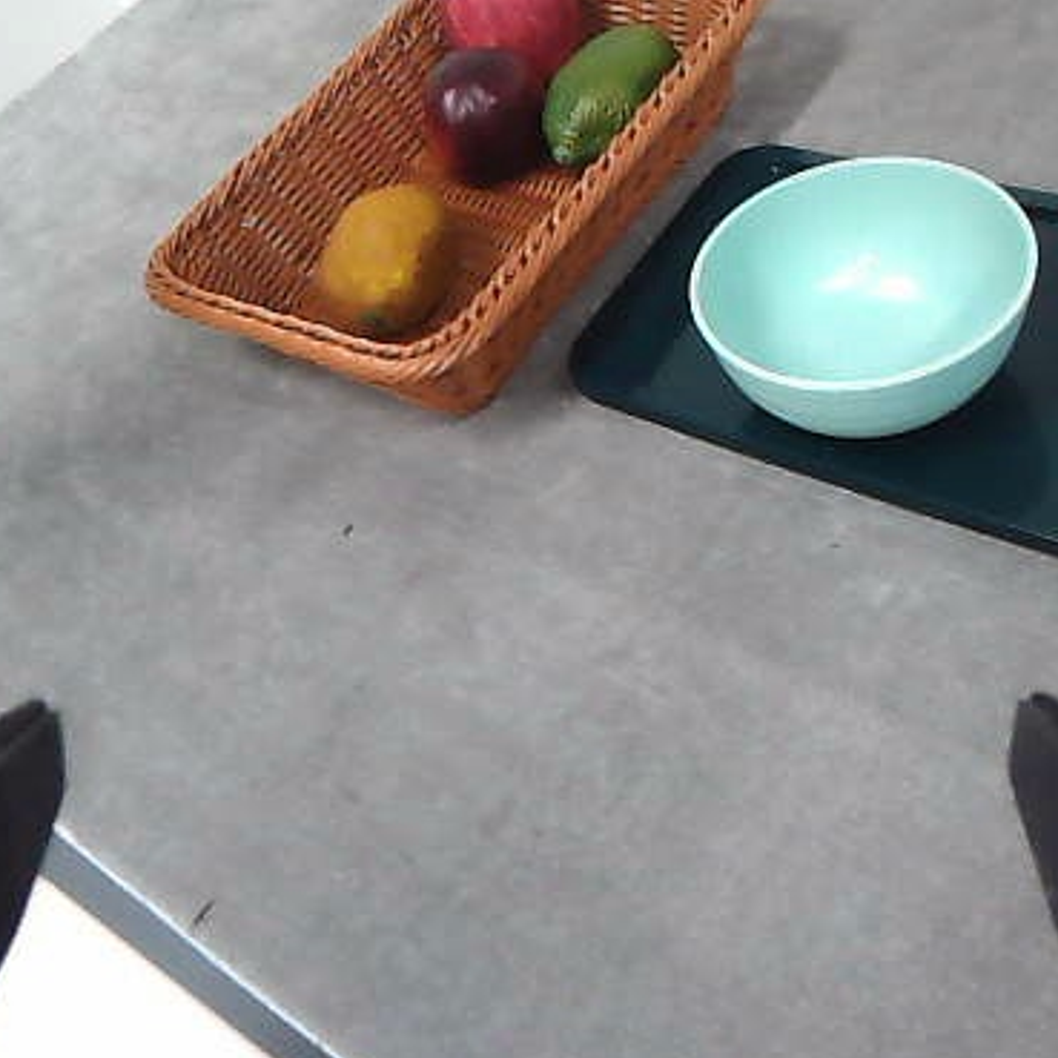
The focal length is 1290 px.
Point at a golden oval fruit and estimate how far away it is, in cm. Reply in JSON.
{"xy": [385, 253], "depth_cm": 54.6}
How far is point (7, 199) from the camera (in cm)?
78.5
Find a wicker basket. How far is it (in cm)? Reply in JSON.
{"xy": [285, 207], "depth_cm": 62.5}
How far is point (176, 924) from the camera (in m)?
0.43
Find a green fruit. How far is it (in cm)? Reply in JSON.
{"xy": [606, 87], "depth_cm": 57.9}
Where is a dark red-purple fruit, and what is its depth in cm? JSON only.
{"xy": [480, 110], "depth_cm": 59.5}
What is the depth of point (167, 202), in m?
0.73
